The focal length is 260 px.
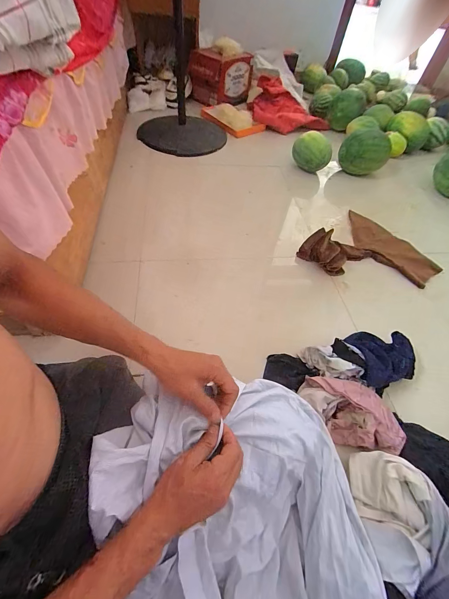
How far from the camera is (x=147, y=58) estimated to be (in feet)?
5.203

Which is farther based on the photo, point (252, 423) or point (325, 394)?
point (325, 394)

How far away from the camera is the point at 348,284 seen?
826 millimetres

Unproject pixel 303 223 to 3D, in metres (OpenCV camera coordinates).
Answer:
(0.305, -0.290, 1.001)

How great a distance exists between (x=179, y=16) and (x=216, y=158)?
2.294ft

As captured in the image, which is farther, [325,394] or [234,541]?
[325,394]

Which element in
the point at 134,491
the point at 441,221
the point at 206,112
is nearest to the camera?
the point at 134,491

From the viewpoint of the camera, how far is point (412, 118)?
1.264 meters

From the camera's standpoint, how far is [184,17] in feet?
4.072

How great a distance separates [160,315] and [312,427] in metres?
0.541

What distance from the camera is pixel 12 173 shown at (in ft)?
1.275

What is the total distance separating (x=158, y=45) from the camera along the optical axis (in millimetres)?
1470

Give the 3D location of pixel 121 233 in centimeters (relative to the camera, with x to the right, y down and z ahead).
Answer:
(-34.9, -22.4, 88.7)

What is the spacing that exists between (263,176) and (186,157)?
1.231 feet

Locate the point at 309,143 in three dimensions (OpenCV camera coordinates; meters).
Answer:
(0.364, -0.671, 1.119)

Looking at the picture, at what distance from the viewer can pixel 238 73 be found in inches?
57.60

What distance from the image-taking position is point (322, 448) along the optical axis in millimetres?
457

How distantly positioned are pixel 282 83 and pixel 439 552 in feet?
6.583

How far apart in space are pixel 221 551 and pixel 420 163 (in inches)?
66.84

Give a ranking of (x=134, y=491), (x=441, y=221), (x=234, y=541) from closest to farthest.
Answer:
(x=134, y=491) < (x=234, y=541) < (x=441, y=221)

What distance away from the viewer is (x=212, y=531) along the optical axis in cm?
35.8

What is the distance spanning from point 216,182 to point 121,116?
49.9 cm
